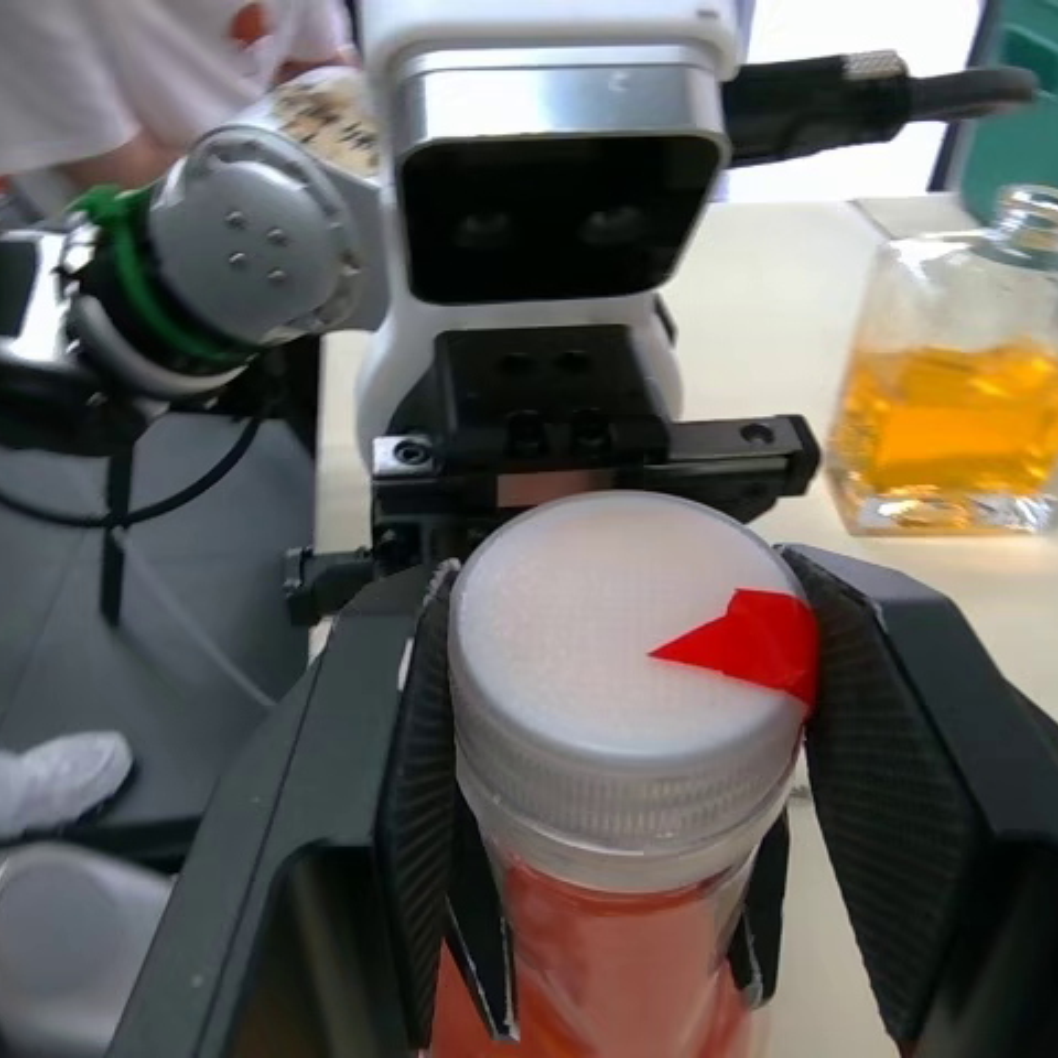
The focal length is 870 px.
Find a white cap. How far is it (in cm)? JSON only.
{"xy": [633, 772], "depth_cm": 7.6}
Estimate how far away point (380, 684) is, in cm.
7.1
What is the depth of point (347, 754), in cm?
6.3
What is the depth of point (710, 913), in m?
0.099
